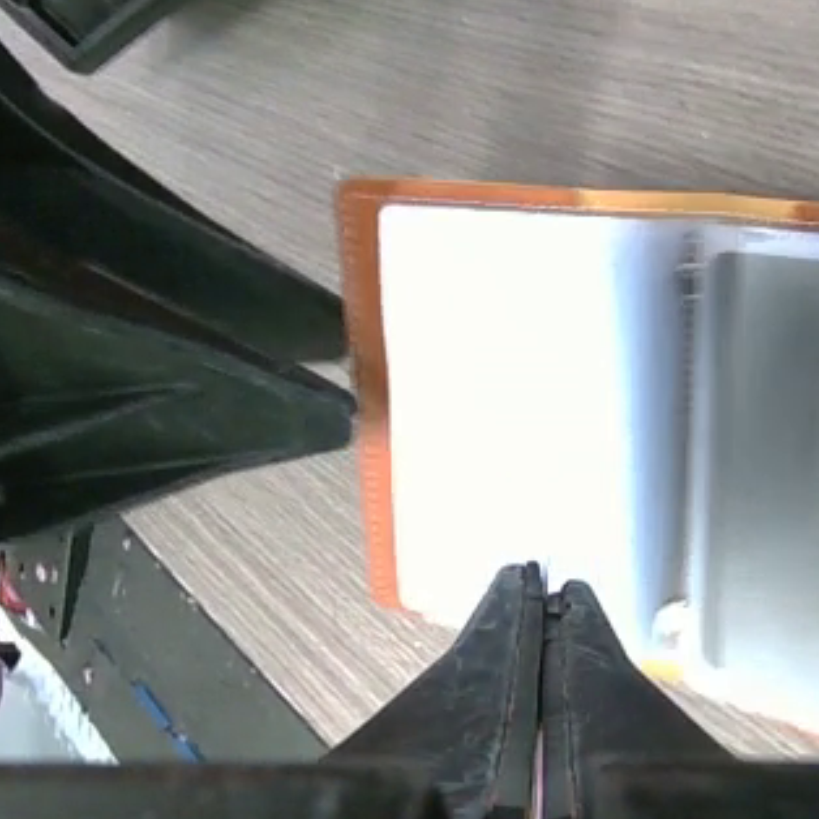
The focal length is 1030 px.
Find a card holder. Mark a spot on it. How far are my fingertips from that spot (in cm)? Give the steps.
Where the fingertips would meet: pixel (542, 594), depth: about 14.9 cm
Card holder: pixel (562, 348), depth: about 19.9 cm
Forward = object depth - fingertip depth = 19.9 - 14.9 = 5.0 cm
Right of the fingertips: about 0.3 cm
Down from the fingertips: about -4.2 cm
Straight-line distance = sqrt(forward^2 + right^2 + down^2) = sqrt(5.0^2 + 0.3^2 + (-4.2)^2) = 6.5 cm
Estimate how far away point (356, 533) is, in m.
0.316
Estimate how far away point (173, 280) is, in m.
0.218
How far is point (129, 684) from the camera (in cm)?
43.1
